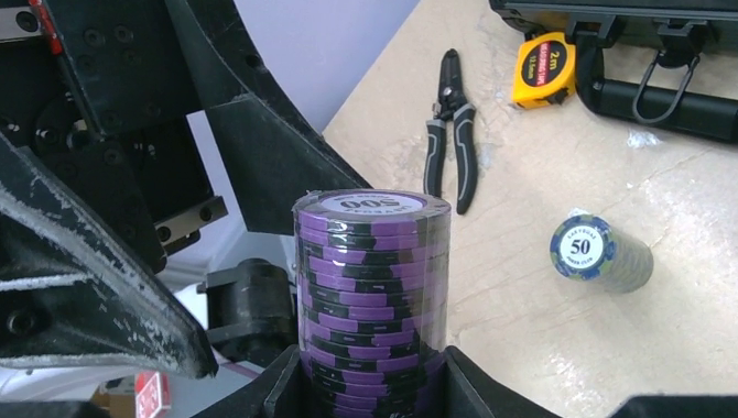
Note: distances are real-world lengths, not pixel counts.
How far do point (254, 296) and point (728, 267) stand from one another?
13.67 inches

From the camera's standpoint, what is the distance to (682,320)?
0.285 metres

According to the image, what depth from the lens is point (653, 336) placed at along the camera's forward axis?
295mm

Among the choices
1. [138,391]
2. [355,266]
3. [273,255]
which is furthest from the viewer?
[138,391]

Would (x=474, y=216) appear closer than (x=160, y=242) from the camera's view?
No

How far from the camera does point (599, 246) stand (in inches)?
10.67

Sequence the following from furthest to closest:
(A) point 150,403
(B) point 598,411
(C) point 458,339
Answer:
(A) point 150,403, (C) point 458,339, (B) point 598,411

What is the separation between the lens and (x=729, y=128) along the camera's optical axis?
27.4cm

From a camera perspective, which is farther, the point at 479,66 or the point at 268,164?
the point at 479,66

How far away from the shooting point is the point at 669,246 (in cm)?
30.2

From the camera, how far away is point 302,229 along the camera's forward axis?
11.2 cm

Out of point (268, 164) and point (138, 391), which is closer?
point (268, 164)

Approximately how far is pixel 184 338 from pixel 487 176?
0.360 metres

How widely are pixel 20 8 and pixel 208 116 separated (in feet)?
0.206

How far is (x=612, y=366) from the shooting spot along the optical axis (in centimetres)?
30.8

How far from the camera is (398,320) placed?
107 mm

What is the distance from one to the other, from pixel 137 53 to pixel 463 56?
0.375 m

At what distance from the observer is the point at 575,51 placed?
1.203ft

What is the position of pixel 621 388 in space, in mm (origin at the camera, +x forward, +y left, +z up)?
(300, -165, -118)

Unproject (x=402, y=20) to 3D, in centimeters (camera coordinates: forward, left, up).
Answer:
(59.4, -4.1, 23.1)

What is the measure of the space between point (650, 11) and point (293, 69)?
41.0 cm

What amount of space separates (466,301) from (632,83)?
21.1 centimetres

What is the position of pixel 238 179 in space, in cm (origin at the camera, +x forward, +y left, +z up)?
(18.8, 5.1, 1.1)
